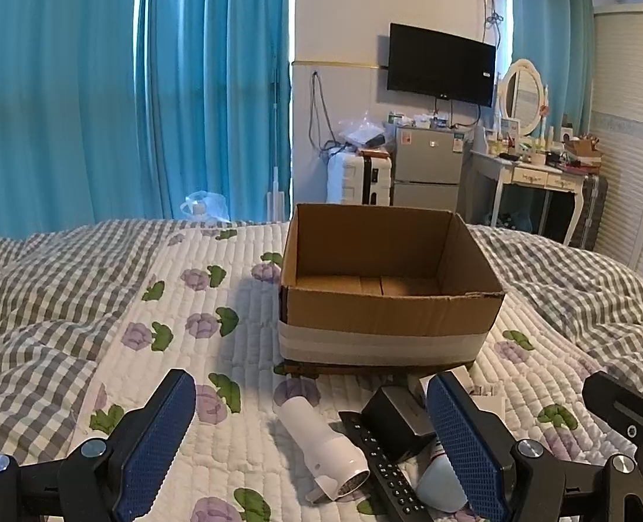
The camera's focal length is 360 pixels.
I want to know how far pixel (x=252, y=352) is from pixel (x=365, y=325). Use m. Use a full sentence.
The actual distance between pixel (x=252, y=352) and pixel (x=365, y=325) is close to 0.139 m.
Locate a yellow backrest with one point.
The camera can't see the yellow backrest from here.
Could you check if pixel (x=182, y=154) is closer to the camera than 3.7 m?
Yes.
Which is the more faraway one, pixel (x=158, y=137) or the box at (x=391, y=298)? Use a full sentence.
Between pixel (x=158, y=137) and the box at (x=391, y=298), the greater distance from the camera belongs to pixel (x=158, y=137).
